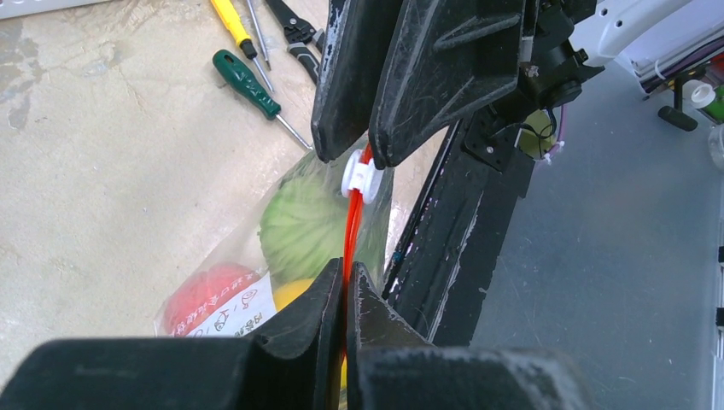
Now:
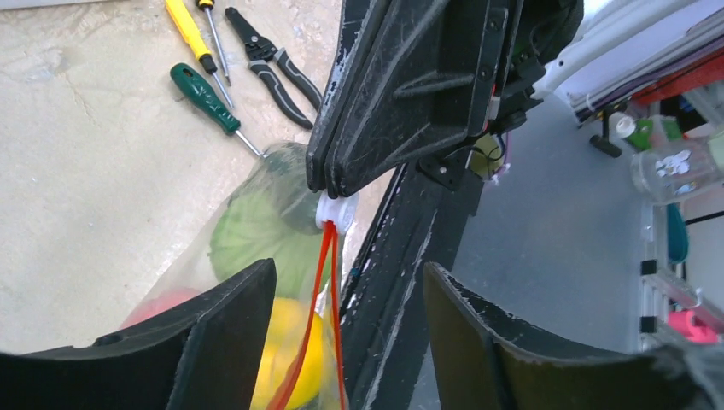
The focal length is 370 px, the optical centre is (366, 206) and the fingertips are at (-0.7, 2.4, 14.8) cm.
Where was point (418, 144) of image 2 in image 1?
[464, 101]
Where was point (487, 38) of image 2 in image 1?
out of view
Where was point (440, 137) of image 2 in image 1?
[488, 89]
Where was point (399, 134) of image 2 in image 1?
[443, 92]
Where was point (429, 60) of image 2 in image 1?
[468, 4]
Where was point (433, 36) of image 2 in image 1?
out of view
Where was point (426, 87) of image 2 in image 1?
[468, 35]
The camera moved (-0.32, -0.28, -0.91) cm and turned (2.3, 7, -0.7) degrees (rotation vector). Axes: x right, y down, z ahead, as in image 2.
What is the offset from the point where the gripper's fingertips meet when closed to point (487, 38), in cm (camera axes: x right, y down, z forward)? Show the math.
Same point in image 1: out of view, so can't triangulate
Depth by eye ~ 14.3 cm
Right of the camera = (x - centre x) * depth / focal length = (487 - 366) * 14.3 / 370 = 4.7 cm
Down from the camera = (y - centre y) * depth / focal length = (38 - 206) * 14.3 / 370 = -6.5 cm
Offset = (right, down, depth) - fingertips = (4.7, -6.5, 14.3) - (-0.7, 2.4, 14.8) = (5.4, -8.9, -0.5) cm
Between the fingers? no
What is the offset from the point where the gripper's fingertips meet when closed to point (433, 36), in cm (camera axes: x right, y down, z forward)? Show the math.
Same point in image 1: out of view, so can't triangulate
Depth by eye ~ 13.6 cm
Right of the camera = (x - centre x) * depth / focal length = (433 - 366) * 13.6 / 370 = 2.5 cm
Down from the camera = (y - centre y) * depth / focal length = (36 - 206) * 13.6 / 370 = -6.2 cm
Offset = (right, down, depth) - fingertips = (2.5, -6.2, 13.6) - (-0.7, 2.4, 14.8) = (3.2, -8.6, -1.2) cm
Between the fingers? no
